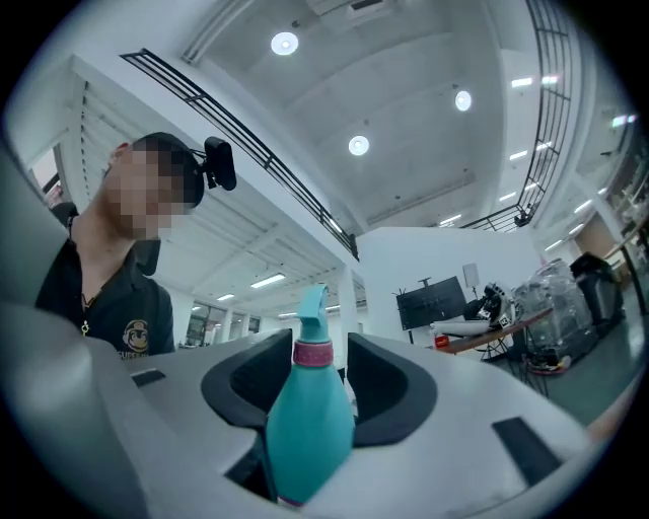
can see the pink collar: Yes
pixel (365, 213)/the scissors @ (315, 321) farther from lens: Not in this picture
